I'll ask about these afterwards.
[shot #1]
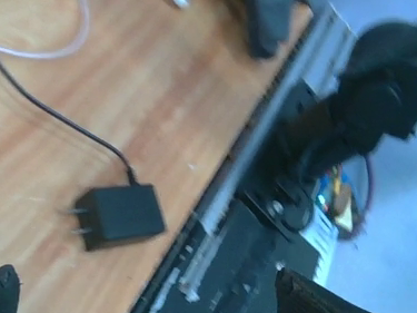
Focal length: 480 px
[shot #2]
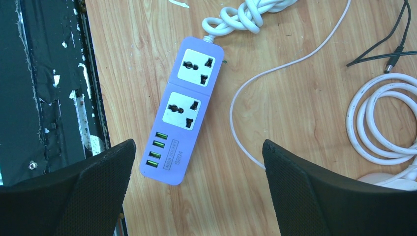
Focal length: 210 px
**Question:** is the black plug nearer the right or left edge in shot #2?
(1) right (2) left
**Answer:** 1

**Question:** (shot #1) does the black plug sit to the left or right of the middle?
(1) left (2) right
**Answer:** 1

